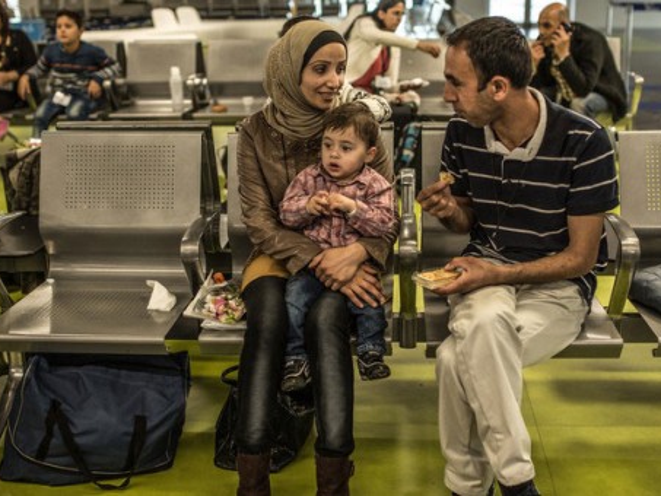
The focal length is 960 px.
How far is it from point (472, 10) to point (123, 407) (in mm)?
16347

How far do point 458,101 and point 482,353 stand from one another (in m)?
0.71

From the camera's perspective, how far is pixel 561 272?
9.01 feet

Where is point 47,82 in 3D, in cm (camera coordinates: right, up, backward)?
(-212, 124, -729)

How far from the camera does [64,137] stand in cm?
345

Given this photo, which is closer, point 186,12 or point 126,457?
point 126,457

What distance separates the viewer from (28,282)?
168 inches

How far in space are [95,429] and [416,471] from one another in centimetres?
100

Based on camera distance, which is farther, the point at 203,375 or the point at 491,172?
the point at 203,375

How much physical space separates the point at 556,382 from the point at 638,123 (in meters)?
6.42

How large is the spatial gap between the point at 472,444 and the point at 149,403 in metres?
1.03

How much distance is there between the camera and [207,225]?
3305 millimetres

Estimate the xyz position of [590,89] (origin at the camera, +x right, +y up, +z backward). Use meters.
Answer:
(1.65, 1.00, -6.03)

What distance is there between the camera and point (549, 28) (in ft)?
19.6

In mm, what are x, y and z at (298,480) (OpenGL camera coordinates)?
(-99, -718, -2971)

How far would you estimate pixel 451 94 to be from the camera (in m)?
2.70

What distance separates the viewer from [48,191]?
3.45m

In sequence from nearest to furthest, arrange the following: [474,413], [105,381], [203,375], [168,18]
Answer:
1. [474,413]
2. [105,381]
3. [203,375]
4. [168,18]

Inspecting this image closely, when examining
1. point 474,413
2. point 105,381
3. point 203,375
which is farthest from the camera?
point 203,375

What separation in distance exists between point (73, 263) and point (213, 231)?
0.52 m

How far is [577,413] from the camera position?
3.36 meters

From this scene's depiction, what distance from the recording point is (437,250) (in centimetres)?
329
